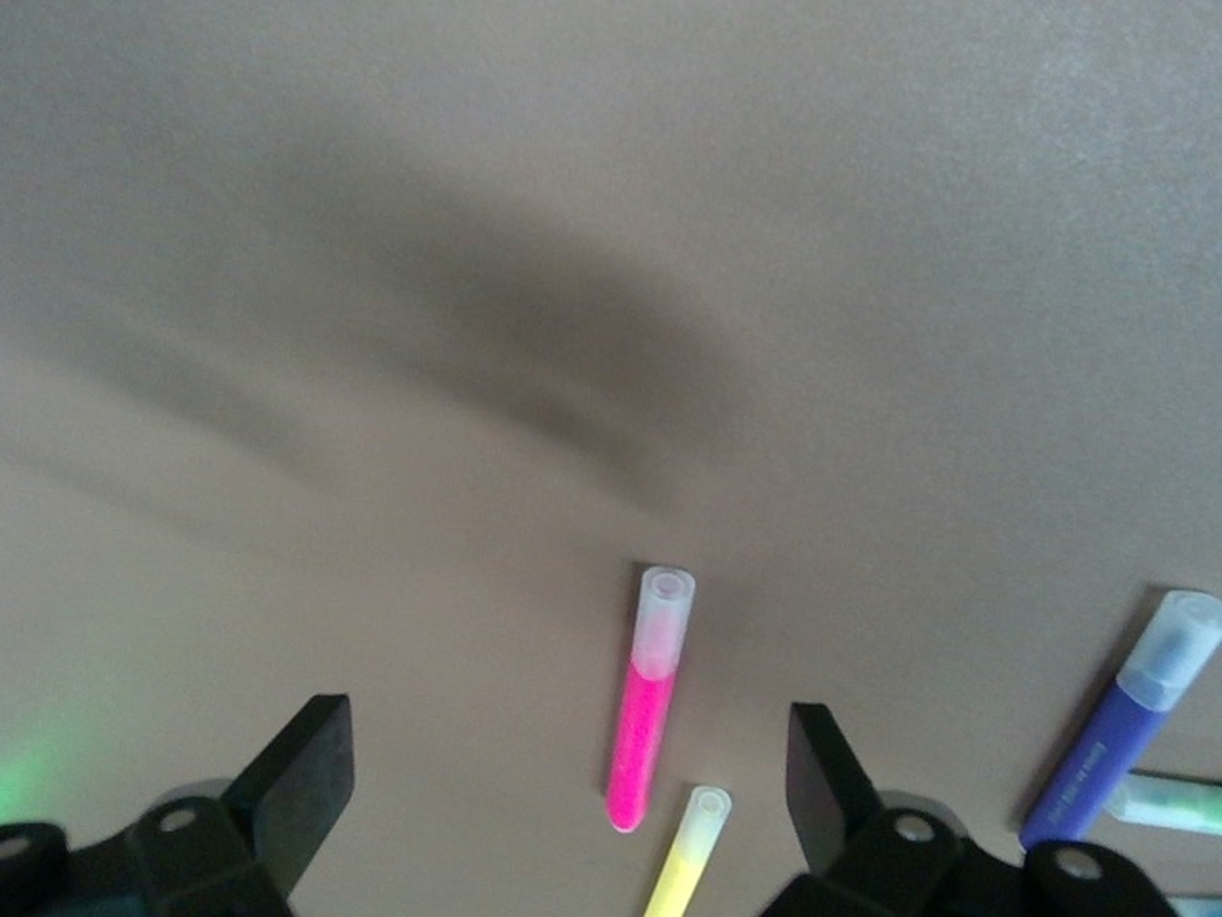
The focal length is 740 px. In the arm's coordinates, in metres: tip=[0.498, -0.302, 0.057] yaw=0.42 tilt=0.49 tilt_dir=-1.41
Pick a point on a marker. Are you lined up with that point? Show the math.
Marker: pixel (1177, 644)
Spot straight below the gripper: (610, 556)
Offset right in the image ≈ 0.158 m
Offset up in the image ≈ -0.011 m
Image right, in the arm's axes = (cos(yaw), sin(yaw)) = (cos(0.42), sin(0.42)) = (0.913, 0.408)
Image up, in the arm's axes = (-sin(yaw), cos(yaw)) = (-0.408, 0.913)
Move = offset right * image right + offset up * image up = 0.158 * (0.913, 0.408) + (-0.011) * (-0.408, 0.913) = (0.149, 0.054) m
New position = tip + move = (0.498, -0.302) + (0.149, 0.054) = (0.647, -0.248) m
Distance to move = sqrt(0.149^2 + 0.054^2) = 0.158 m
Lined up (within 0.02 m)? 0.158 >= 0.02, so no
